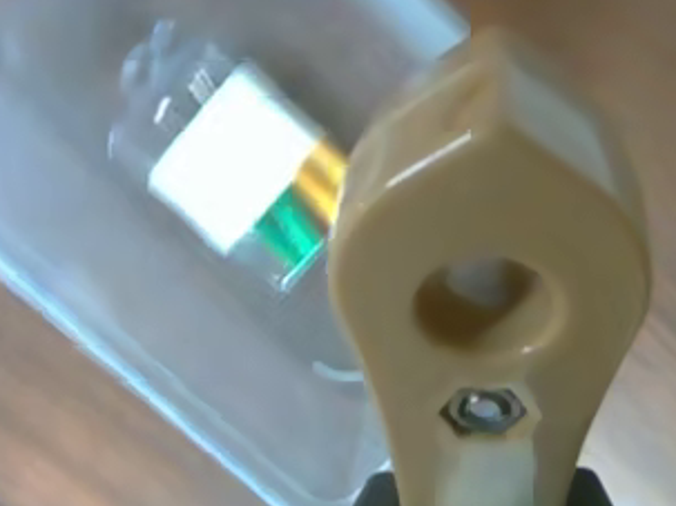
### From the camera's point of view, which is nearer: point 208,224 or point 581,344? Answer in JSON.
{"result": "point 581,344"}

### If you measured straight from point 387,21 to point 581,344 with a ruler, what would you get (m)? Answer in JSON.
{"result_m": 0.317}

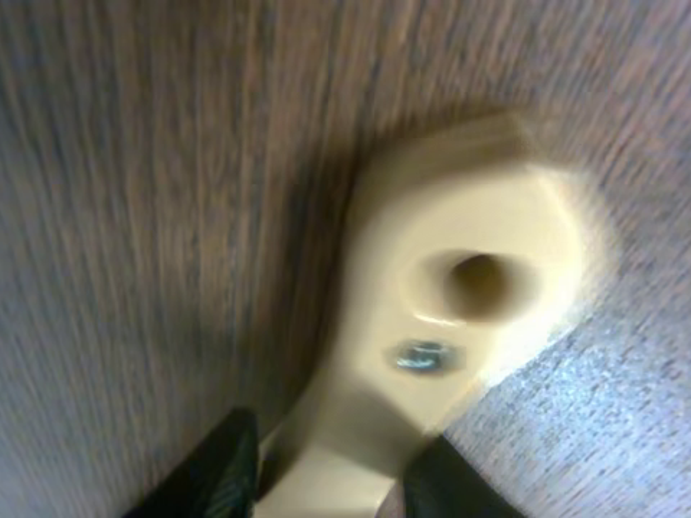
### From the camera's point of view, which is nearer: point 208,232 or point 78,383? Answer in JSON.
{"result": "point 208,232"}

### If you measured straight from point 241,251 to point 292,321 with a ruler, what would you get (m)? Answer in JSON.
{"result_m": 0.017}

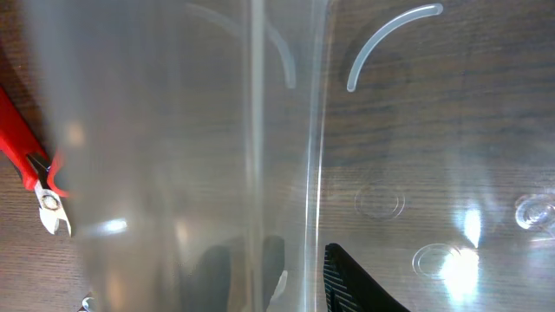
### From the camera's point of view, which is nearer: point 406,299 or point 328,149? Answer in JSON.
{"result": "point 328,149"}

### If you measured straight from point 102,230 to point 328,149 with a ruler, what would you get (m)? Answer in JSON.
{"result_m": 0.129}

